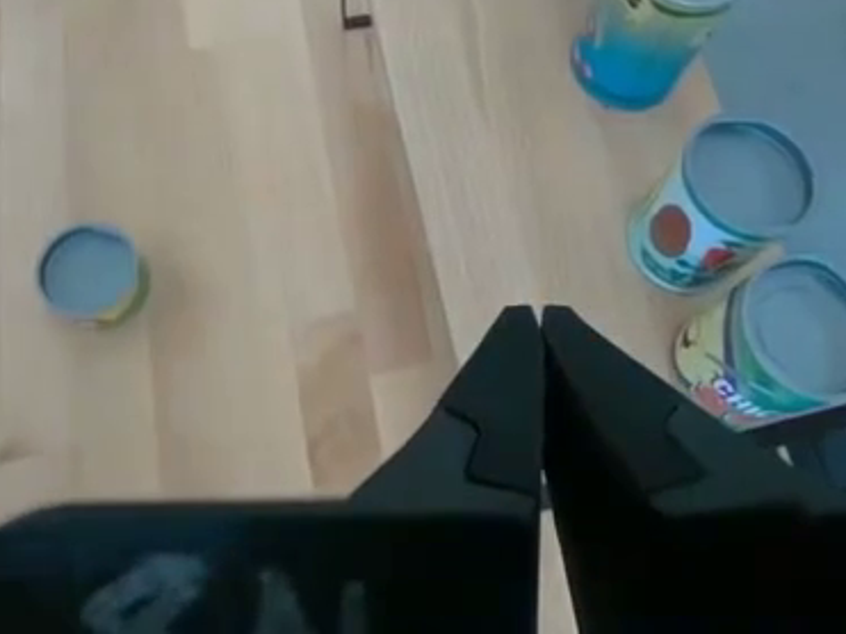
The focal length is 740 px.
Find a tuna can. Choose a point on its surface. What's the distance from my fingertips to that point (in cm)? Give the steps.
Where the fingertips would meet: at (531, 344), depth ≈ 10.9 cm
Tuna can: at (728, 199), depth ≈ 33.6 cm
Ahead = object depth − fingertip depth = 33.6 − 10.9 = 22.7 cm
Right of the fingertips ≈ 11.2 cm
Down from the fingertips ≈ -2.7 cm
Straight-line distance = √(ahead² + right² + down²) = √(22.7² + 11.2² + (-2.7)²) = 25.5 cm
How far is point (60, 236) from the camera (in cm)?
49.0
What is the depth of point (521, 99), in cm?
44.0
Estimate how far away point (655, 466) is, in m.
0.062
